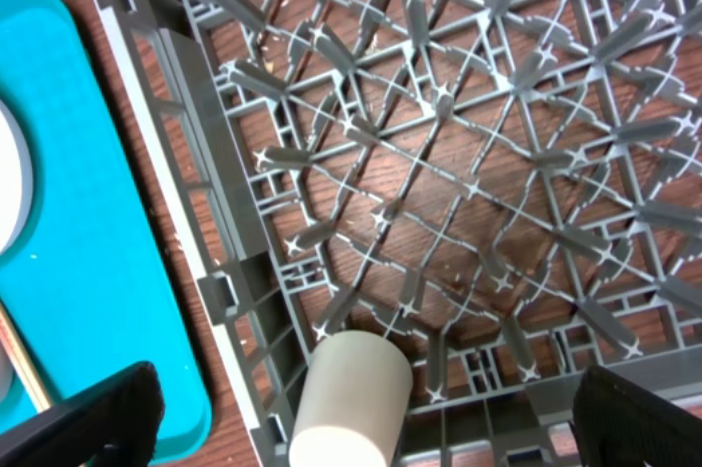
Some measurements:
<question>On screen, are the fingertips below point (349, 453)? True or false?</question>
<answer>False.</answer>
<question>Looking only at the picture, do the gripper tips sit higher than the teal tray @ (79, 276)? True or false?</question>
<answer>False.</answer>
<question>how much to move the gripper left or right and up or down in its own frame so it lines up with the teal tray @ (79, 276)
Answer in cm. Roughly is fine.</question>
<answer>left: 25, down: 12</answer>
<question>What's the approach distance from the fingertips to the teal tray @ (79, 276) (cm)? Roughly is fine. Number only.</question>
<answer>25</answer>
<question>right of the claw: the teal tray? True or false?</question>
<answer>False.</answer>
